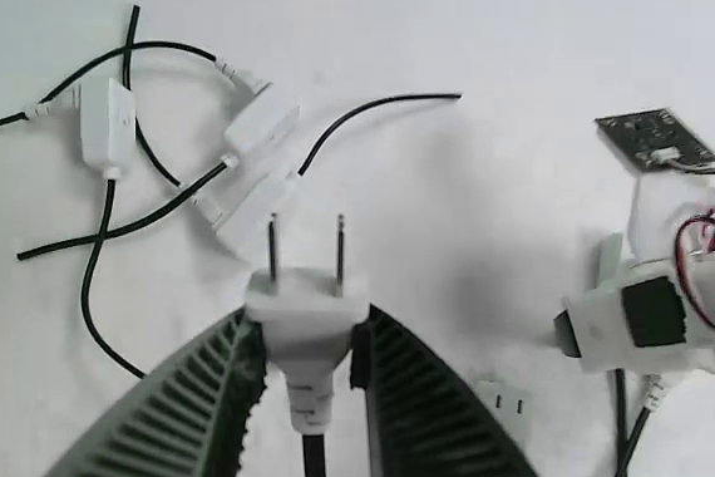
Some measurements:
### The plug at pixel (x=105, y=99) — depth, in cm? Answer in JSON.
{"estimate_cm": 32.0}

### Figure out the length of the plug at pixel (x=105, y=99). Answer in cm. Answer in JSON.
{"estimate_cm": 5.6}

